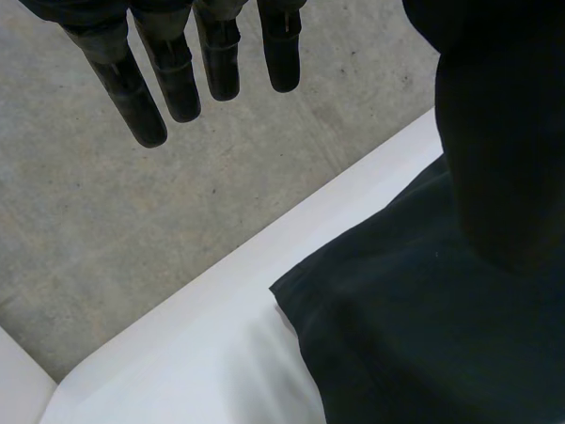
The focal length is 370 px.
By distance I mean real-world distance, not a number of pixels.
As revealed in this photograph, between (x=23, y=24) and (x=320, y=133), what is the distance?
1.511 feet

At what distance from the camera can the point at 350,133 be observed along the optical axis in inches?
26.56

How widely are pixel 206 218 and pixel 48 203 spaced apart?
0.747ft

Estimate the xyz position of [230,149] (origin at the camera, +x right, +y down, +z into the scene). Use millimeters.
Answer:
(-85, -104, 611)

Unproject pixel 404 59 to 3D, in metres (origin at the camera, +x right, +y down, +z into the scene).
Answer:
(0.232, -0.290, 0.696)

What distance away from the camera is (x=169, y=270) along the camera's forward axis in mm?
599

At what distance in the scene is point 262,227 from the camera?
0.638m

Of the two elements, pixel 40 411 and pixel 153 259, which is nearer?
pixel 40 411

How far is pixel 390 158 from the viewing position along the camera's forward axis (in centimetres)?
57.1

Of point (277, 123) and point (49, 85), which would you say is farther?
point (277, 123)

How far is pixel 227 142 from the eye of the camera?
23.96 inches

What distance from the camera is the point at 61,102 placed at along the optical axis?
1.747ft

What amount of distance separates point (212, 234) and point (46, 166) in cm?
26.0

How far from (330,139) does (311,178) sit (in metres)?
0.078

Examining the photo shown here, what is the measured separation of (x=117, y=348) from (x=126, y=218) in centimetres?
19.0

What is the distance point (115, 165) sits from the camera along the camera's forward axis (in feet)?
1.840

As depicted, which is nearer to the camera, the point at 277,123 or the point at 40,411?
the point at 40,411

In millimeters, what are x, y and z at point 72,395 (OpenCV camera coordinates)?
(-267, 234, 468)

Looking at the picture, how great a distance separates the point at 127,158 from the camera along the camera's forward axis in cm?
56.6

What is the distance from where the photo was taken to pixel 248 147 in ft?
2.035

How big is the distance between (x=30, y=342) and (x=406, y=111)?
29.24 inches
